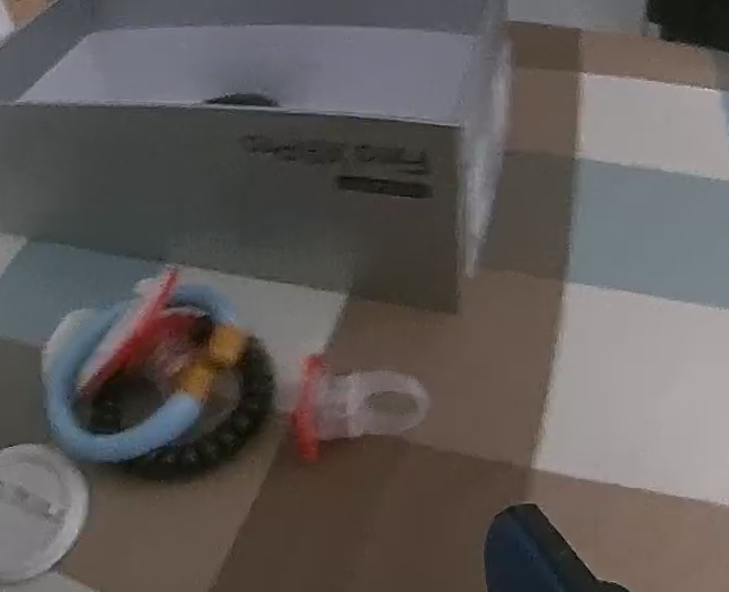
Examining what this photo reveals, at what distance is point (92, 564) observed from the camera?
0.485ft

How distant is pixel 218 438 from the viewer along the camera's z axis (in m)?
0.165

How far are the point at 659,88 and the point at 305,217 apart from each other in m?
0.176

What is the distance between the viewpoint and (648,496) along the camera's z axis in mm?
150

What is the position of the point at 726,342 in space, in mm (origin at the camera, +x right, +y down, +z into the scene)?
(105, 12, 176)

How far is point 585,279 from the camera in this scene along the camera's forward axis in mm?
197

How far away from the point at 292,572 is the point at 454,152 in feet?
0.333

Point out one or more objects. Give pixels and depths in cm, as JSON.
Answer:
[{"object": "open grey box", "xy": [230, 161], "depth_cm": 17.6}, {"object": "white badge", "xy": [19, 512], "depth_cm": 15.6}]

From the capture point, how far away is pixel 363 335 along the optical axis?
0.631 feet

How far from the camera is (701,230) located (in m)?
0.206

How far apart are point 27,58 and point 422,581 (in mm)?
234

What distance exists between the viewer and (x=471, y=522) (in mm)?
151

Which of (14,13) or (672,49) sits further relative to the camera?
(14,13)

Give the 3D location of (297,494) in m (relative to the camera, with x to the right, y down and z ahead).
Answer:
(-0.015, 0.048, 0.159)

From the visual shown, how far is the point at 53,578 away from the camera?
0.145m

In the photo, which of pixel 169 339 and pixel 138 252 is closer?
pixel 169 339

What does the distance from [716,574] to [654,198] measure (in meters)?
0.127

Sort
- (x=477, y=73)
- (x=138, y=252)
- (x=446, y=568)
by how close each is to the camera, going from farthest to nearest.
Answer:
(x=138, y=252) → (x=477, y=73) → (x=446, y=568)
